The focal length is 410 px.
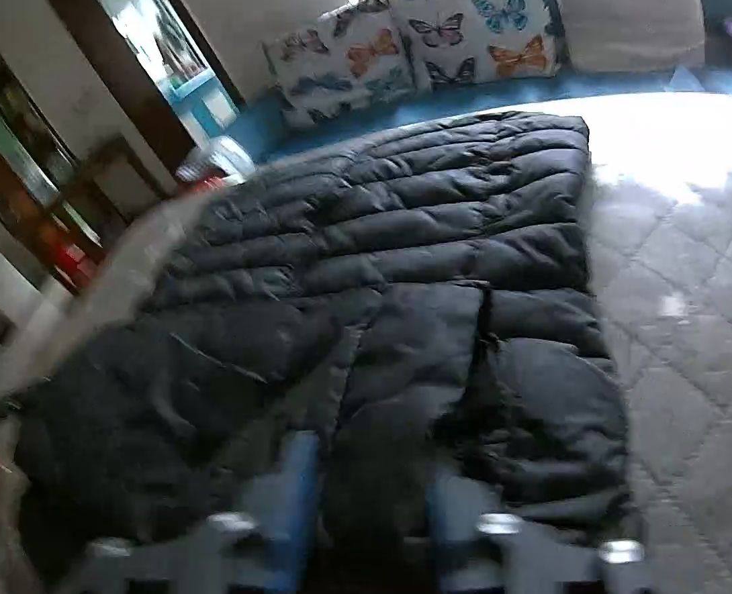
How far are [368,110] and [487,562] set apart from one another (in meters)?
1.88

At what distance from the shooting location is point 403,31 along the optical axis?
1.52 m

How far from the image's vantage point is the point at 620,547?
6.1 centimetres

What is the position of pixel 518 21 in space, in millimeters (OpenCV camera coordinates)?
(607, -1130, 1311)

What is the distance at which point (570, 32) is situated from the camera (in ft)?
4.12

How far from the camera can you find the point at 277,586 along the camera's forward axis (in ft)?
0.20

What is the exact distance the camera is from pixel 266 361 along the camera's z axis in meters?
0.25

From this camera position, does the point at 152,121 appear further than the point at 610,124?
Yes

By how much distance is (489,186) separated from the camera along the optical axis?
0.928ft

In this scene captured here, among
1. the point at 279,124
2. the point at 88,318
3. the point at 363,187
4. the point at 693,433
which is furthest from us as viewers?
the point at 279,124

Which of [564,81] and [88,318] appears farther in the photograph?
[564,81]

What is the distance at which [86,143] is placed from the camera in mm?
2579

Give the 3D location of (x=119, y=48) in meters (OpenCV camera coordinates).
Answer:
(-1.692, -1.788, 2.113)

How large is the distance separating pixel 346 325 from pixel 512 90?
147.1 cm

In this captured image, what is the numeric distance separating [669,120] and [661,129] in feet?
0.10

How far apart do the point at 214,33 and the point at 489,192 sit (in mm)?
2374

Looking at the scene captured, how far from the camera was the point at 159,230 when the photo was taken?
66.4 centimetres
